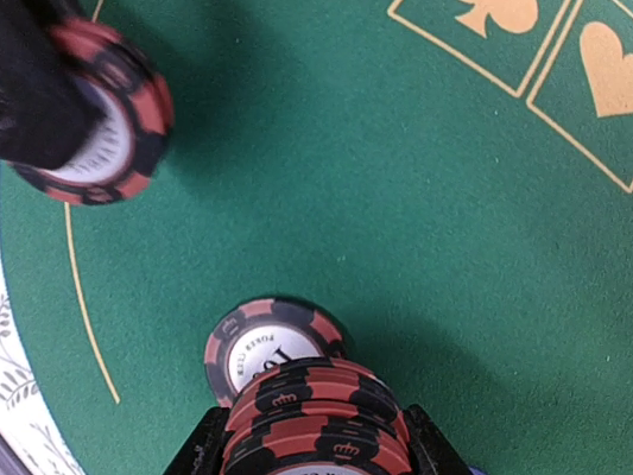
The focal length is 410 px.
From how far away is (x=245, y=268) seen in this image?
0.11 m

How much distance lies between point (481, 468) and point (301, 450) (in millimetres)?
74

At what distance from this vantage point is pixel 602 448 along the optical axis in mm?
99

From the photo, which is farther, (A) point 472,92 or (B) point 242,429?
(A) point 472,92

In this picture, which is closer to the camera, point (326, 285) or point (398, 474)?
point (398, 474)

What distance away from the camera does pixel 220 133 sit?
10.4 cm

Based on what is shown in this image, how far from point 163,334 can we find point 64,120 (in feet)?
0.23

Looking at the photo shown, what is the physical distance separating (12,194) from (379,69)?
0.13m

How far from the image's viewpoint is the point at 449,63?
9.7cm

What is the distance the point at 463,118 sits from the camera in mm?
98

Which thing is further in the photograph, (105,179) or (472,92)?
(472,92)

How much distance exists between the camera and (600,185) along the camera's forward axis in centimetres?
9.5

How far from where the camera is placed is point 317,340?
0.10 meters

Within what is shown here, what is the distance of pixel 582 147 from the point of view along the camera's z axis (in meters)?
0.09

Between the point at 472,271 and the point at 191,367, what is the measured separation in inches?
3.22

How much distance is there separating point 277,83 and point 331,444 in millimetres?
86

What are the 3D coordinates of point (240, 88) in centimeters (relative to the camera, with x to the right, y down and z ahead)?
(-2.0, -4.0, 10.3)

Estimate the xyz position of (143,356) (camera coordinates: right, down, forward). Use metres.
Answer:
(-0.052, 0.036, 0.111)

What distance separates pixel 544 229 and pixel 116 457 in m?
0.15

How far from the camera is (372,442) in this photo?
6.5 cm

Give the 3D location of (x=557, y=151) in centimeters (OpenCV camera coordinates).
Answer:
(6.6, -2.3, 9.5)
